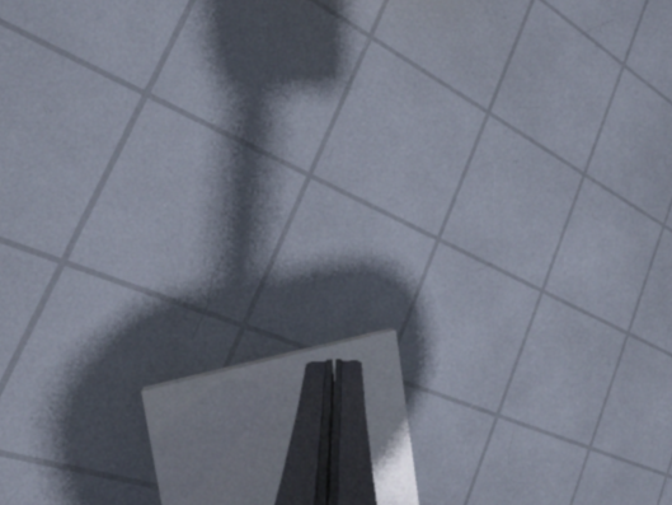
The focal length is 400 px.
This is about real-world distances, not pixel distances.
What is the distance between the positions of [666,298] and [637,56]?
0.368ft

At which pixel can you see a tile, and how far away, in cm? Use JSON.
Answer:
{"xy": [247, 436], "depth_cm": 13.0}

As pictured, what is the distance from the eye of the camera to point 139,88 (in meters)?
0.121

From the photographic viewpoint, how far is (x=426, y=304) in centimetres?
15.0

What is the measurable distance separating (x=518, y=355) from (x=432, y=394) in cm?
4.1

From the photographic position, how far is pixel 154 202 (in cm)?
12.3

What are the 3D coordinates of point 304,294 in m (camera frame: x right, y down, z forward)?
(-0.010, 0.014, 0.137)

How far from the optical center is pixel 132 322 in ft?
0.404

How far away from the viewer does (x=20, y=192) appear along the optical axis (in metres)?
0.114

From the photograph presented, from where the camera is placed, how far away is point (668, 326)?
186mm

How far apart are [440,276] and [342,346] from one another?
46 millimetres

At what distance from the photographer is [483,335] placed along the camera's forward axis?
15.8cm

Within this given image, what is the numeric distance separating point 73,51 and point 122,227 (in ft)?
0.165

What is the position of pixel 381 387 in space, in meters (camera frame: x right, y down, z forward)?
(0.016, 0.047, 0.142)

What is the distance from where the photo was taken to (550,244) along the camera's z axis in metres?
0.165
